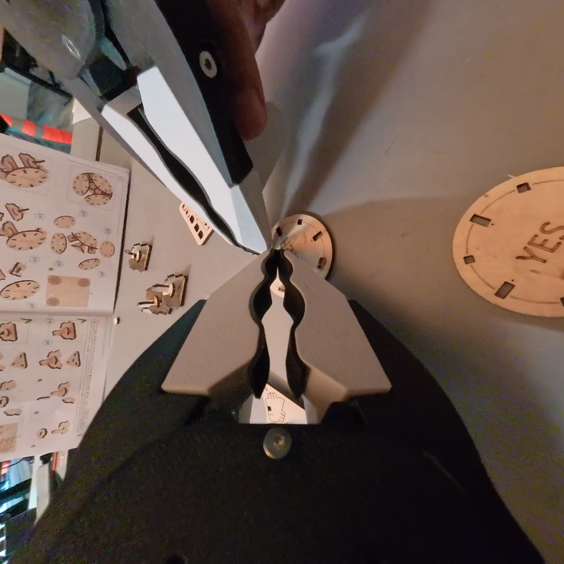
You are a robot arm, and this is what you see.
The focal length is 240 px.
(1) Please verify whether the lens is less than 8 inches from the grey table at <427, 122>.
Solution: yes
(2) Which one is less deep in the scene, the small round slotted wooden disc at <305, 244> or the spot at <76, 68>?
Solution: The spot at <76, 68> is nearer.
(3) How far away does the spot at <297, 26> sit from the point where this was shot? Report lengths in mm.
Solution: I'd say 156 millimetres.
